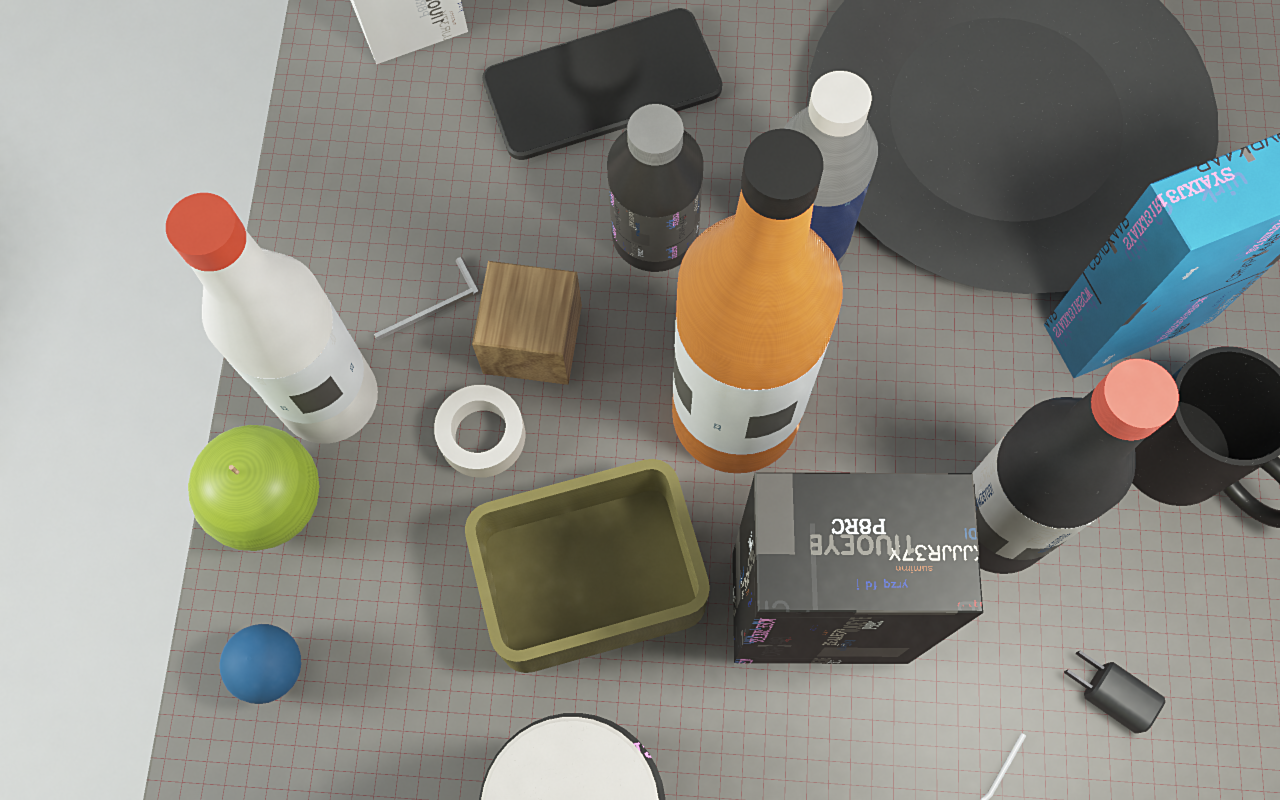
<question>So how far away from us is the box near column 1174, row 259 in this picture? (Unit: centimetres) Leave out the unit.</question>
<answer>62.3</answer>
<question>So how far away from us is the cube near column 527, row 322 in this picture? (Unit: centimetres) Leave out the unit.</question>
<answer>73.7</answer>
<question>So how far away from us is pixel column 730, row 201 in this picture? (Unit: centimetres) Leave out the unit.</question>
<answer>81.8</answer>
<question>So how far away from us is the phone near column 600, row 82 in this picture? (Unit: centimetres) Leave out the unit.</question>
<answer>83.7</answer>
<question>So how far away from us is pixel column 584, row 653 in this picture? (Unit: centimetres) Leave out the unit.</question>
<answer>71.3</answer>
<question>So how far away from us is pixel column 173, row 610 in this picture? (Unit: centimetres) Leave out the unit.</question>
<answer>152.8</answer>
